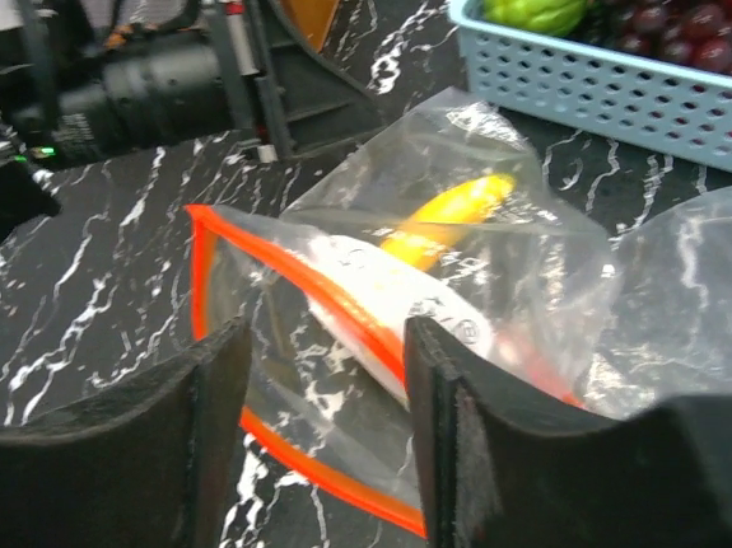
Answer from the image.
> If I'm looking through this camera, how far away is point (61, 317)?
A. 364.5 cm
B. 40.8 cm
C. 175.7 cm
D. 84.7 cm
B. 40.8 cm
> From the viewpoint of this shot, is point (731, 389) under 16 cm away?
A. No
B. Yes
A. No
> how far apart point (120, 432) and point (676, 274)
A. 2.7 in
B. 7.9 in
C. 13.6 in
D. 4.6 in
C. 13.6 in
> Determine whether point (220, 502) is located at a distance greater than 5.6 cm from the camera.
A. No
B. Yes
B. Yes
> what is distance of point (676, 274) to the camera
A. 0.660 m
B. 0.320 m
B. 0.320 m
